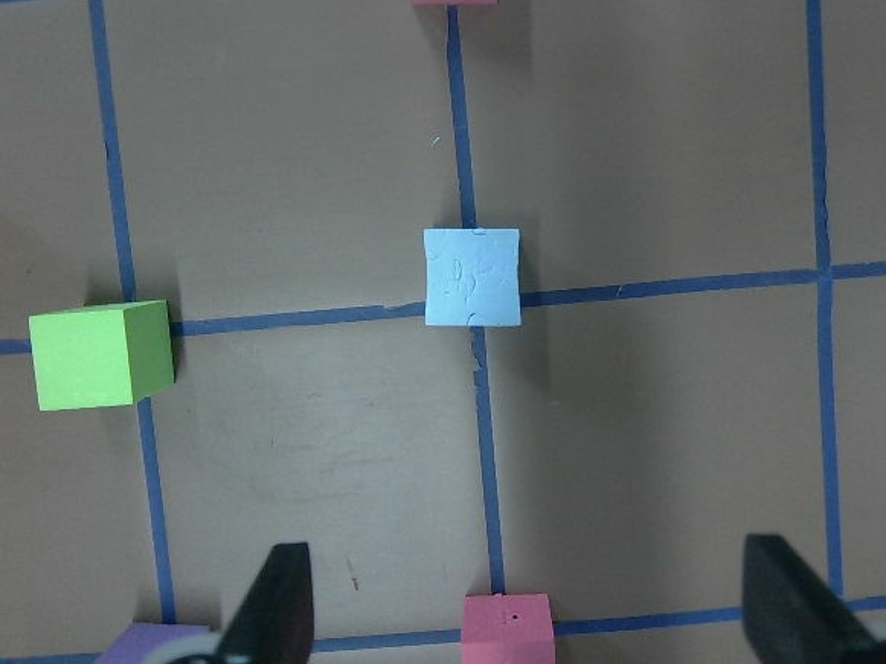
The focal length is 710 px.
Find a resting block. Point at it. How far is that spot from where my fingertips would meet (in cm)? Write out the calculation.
Where the fingertips would meet: at (522, 554), depth ≈ 16.0 cm
Resting block: at (99, 354), depth ≈ 43.8 cm
Ahead = object depth - fingertip depth = 43.8 - 16.0 = 27.8 cm
Right of the fingertips ≈ -24.0 cm
Down from the fingertips ≈ -2.4 cm
Distance = sqrt(ahead^2 + right^2 + down^2) = sqrt(27.8^2 + (-24.0)^2 + (-2.4)^2) = 36.8 cm
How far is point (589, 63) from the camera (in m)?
0.48
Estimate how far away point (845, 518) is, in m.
0.50
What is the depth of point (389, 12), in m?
0.48
